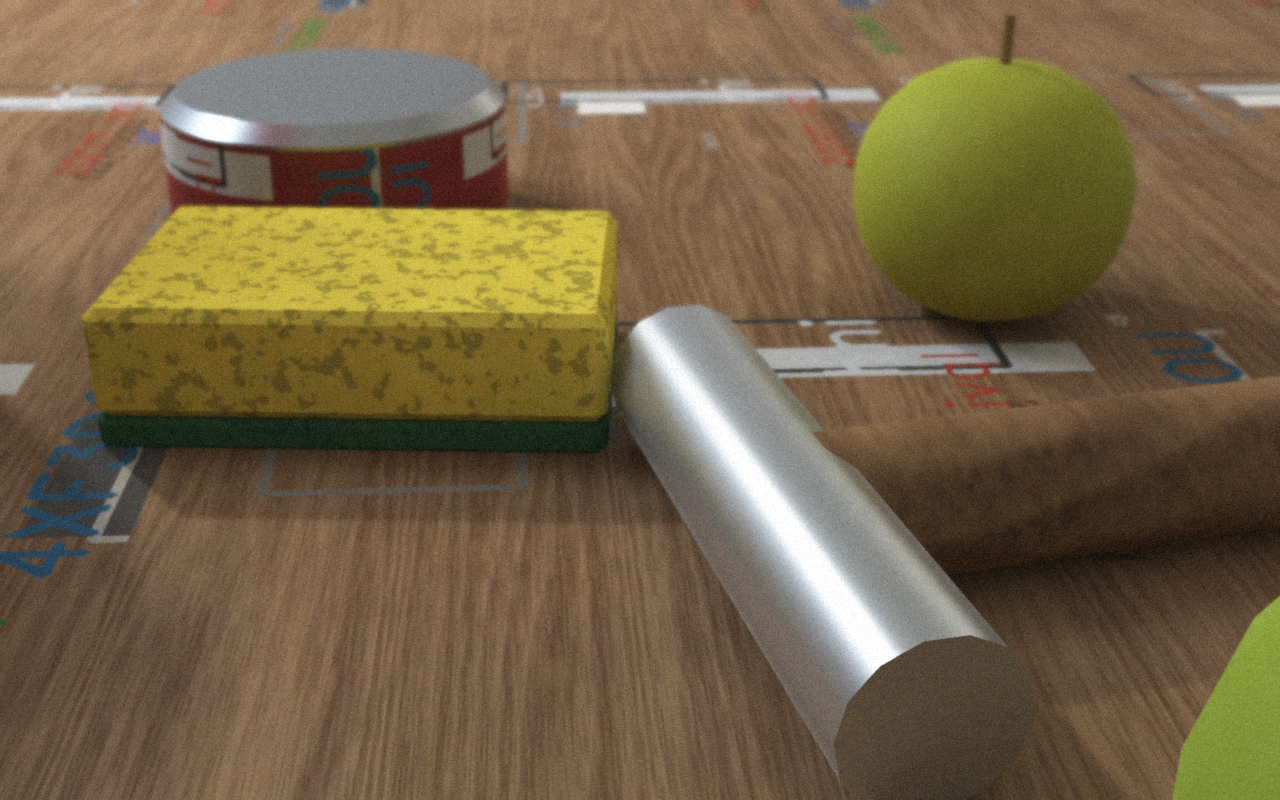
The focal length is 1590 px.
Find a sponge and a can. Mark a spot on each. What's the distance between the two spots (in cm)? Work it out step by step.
Sponge: pixel (361, 331), depth: about 28.1 cm
Can: pixel (337, 133), depth: about 36.2 cm
Gap in the image plane: about 5.2 cm
Depth gap = 36.2 - 28.1 = 8.1 cm
Straight-line distance = sqrt(gap in the image plane^2 + depth gap^2) = sqrt(5.2^2 + 8.1^2) = 9.6 cm
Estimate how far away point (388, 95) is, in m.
0.39
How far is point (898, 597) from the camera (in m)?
0.20
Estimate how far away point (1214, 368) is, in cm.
32.8
